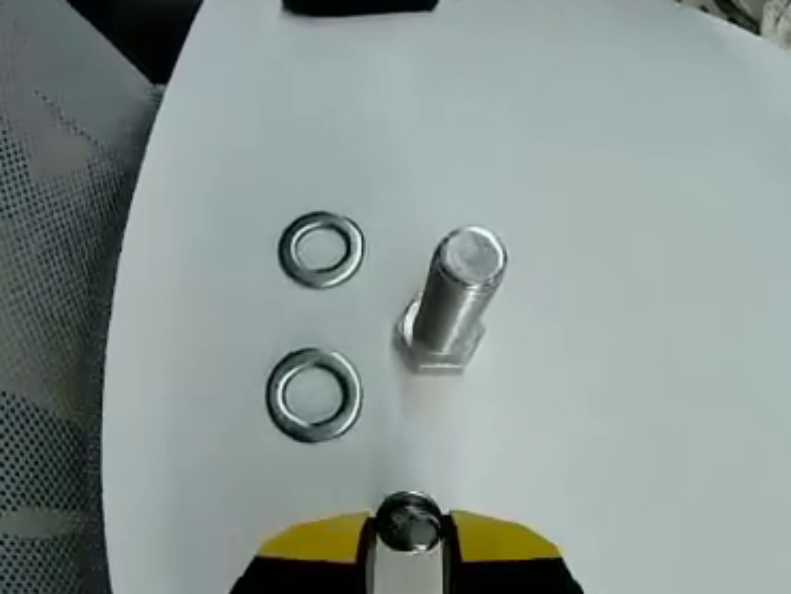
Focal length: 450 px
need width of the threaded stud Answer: About 1.9 cm across.
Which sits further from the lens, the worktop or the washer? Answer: Probably the worktop.
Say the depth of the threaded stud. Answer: That's 12.0 cm.
